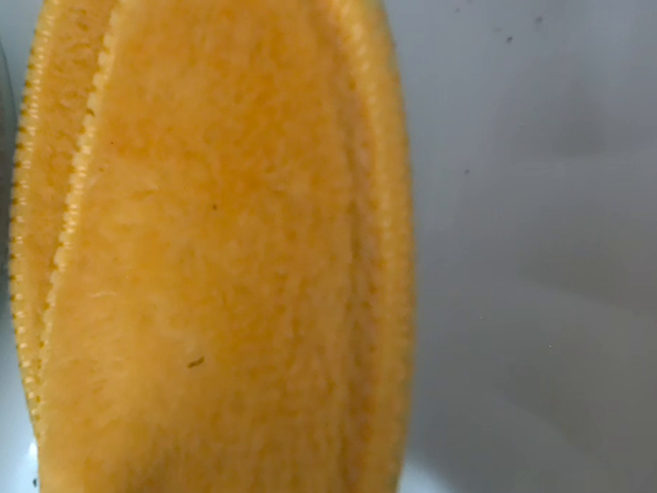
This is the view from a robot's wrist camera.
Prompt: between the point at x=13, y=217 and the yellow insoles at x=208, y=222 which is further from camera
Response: The point at x=13, y=217 is further.

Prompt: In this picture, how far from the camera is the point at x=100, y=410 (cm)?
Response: I'd say 8.3 centimeters.

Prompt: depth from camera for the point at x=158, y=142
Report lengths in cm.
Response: It's 8.0 centimeters away.

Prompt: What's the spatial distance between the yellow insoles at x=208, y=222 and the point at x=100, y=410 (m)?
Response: The distance is about 0.041 meters.

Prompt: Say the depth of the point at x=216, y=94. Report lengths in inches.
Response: About 3.0 inches.

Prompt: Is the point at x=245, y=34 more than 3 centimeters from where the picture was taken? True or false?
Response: True.

